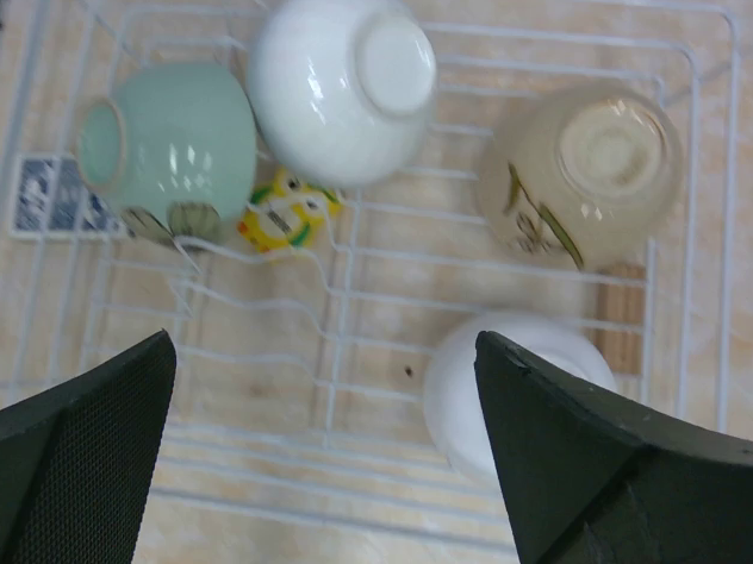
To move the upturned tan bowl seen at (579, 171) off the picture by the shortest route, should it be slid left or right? Right
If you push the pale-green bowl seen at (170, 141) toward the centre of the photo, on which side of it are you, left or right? Left
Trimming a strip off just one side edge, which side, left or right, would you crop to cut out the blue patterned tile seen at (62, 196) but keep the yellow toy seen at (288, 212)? Left
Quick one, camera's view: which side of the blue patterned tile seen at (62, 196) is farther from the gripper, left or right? Left
